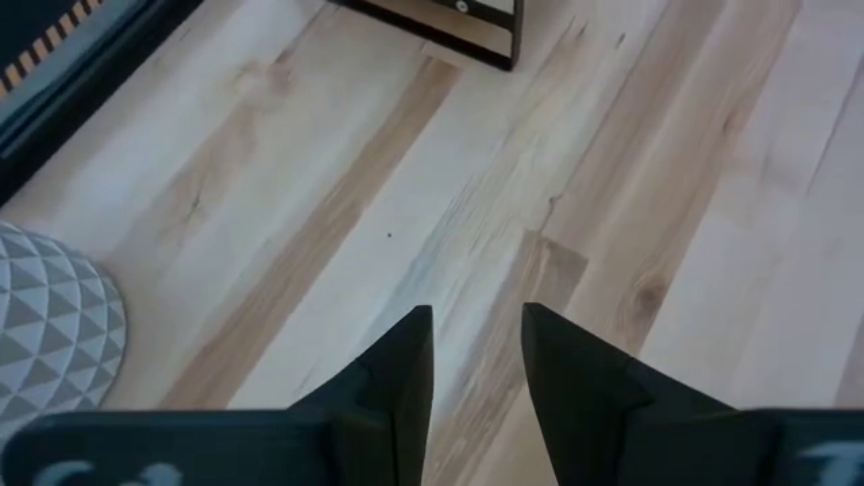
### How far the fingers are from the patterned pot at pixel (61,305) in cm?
22.6

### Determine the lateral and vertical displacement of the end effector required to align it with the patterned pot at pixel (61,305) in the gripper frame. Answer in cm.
left: 19.9; down: 4.6

